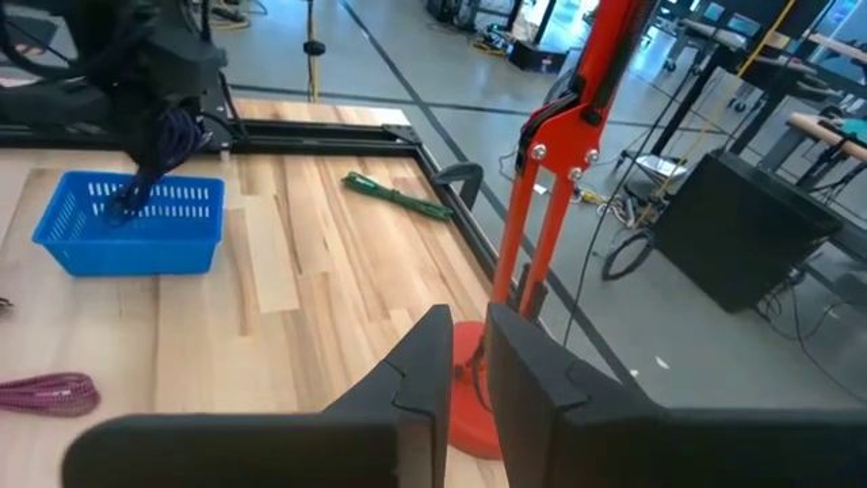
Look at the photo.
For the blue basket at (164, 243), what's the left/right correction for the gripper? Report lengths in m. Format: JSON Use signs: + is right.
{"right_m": -0.265}

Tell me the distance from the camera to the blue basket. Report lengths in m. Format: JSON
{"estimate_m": 0.416}

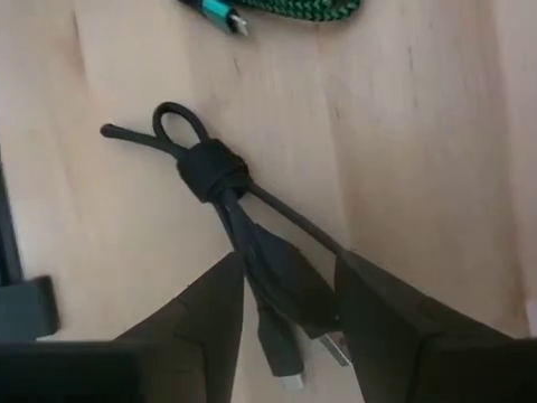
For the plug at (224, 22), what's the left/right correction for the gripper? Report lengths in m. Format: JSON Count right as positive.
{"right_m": -0.022}

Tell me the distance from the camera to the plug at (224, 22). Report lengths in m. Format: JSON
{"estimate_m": 0.117}

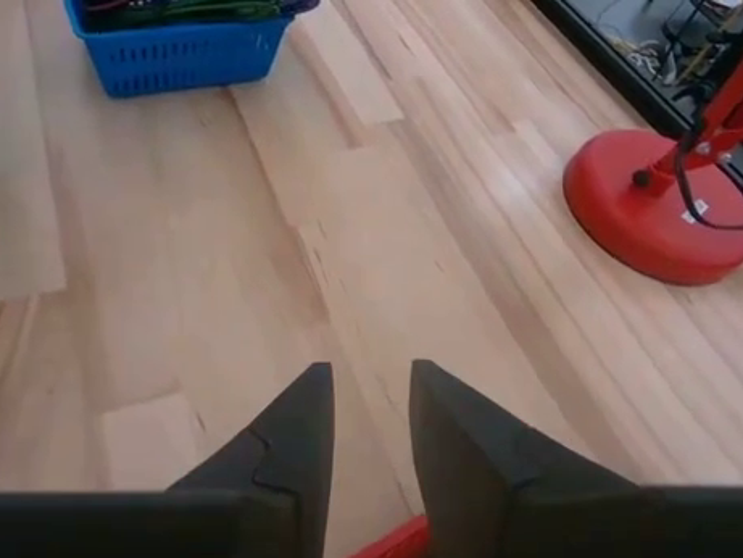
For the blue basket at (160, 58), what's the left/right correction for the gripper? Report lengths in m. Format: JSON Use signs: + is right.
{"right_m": -0.127}

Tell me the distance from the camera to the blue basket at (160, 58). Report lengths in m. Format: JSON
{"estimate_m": 0.360}

